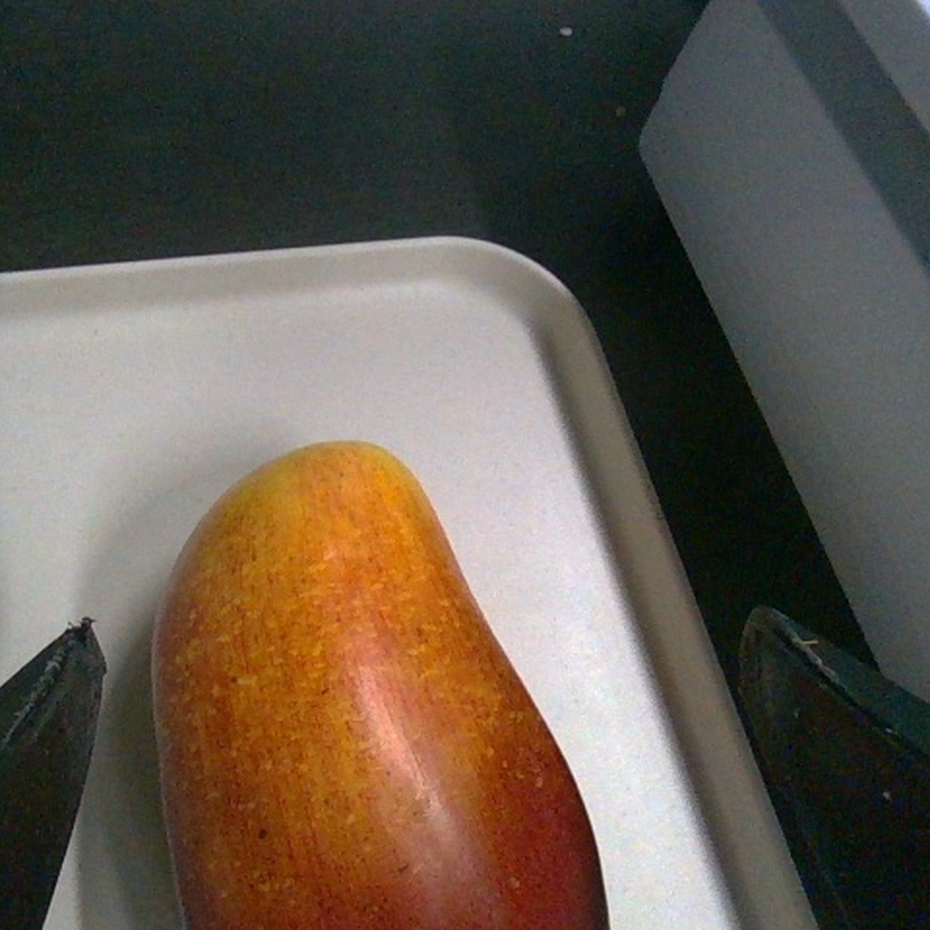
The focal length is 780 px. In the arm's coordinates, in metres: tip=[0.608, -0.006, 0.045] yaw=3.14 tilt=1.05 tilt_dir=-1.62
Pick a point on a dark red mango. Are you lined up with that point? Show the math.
Dark red mango: pixel (371, 715)
Spot straight below the gripper: (411, 669)
Gap right in the picture ≈ -0.006 m
Gap up in the picture ≈ -0.007 m
Picture right, in the arm's axes = (cos(yaw), sin(yaw)) = (cos(3.14), sin(3.14)) = (-1.000, 0.002)
Picture up, in the arm's axes = (-sin(yaw), cos(yaw)) = (-0.002, -1.000)
Move = gap right × picture right + gap up × picture up = -0.006 × (-1.000, 0.002) + (-0.007) × (-0.002, -1.000) = (0.006, 0.007) m
Goal = tip + move = (0.608, -0.006) + (0.006, 0.007) = (0.614, 0.001) m
Length of the move = √(0.006² + 0.007²) = 0.009 m
Lined up (within 0.02 m)? 0.009 < 0.02, so yes
